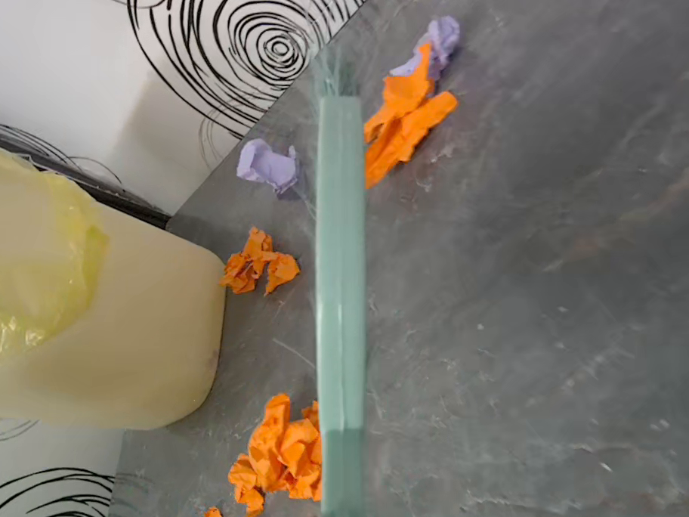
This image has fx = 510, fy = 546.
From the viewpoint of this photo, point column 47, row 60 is 0.66 m away.
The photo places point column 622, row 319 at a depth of 0.21 m.
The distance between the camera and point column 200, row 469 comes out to 0.49 m.
